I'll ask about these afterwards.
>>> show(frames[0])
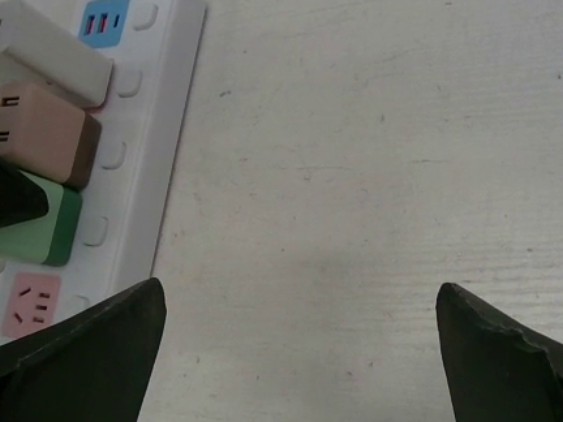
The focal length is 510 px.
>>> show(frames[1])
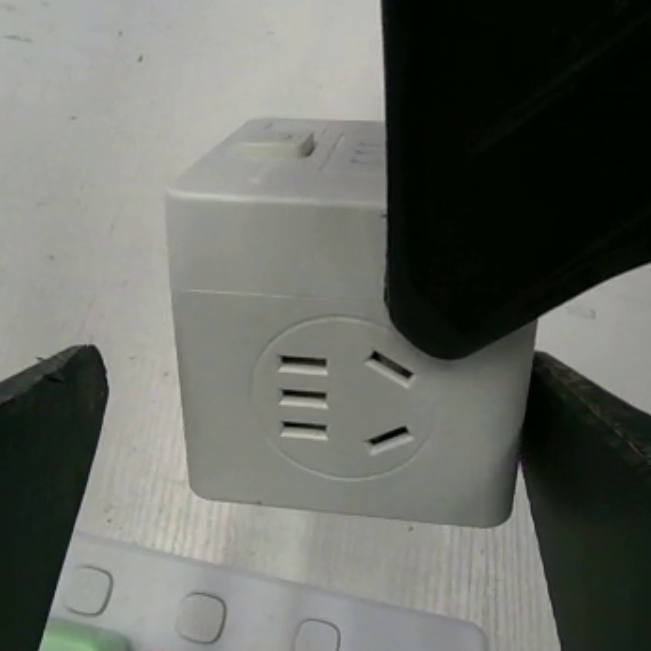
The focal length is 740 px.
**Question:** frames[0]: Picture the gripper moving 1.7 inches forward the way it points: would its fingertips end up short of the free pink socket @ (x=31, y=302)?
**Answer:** Yes.

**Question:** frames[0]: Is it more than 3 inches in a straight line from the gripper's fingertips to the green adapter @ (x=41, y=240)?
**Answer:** Yes.

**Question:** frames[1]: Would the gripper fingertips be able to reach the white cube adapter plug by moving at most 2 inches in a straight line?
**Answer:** Yes.

